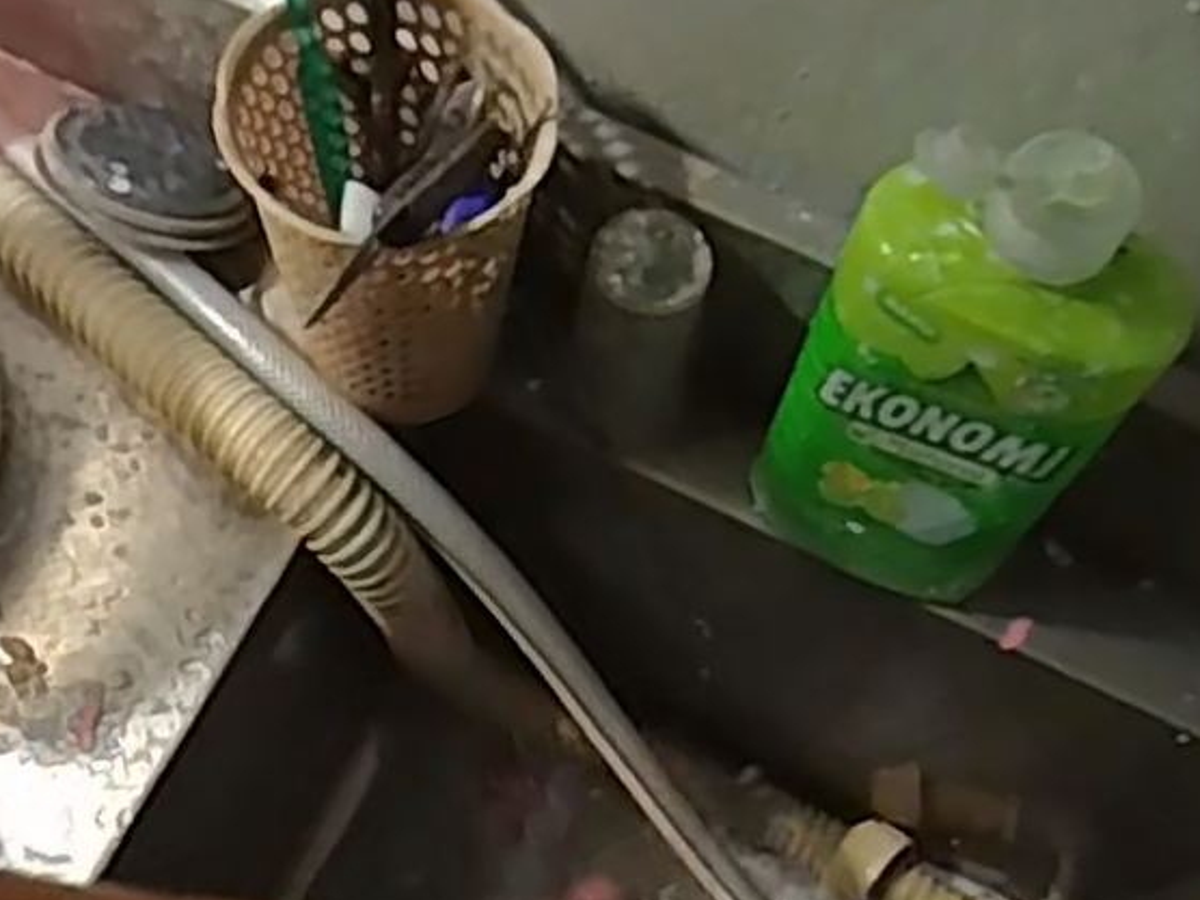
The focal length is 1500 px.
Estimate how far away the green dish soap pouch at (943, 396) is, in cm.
47.3
